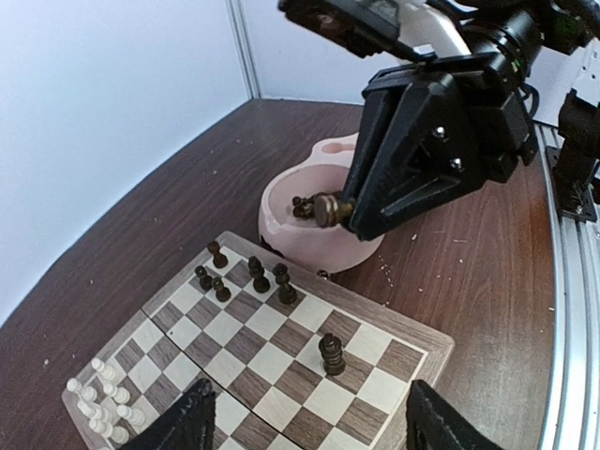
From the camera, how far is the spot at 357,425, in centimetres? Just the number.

20.6

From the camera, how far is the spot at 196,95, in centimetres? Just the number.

67.1

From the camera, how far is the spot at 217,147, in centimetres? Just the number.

61.3

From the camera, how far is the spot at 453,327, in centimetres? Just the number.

27.5

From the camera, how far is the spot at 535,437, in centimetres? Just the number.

18.2

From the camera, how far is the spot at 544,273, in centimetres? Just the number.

29.5

